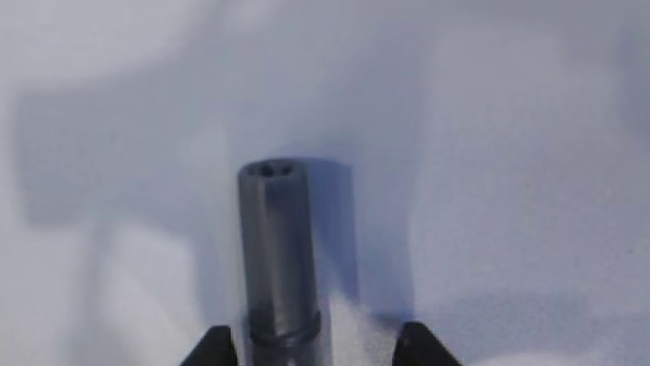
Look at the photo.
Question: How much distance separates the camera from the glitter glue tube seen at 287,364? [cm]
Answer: 10.7 cm

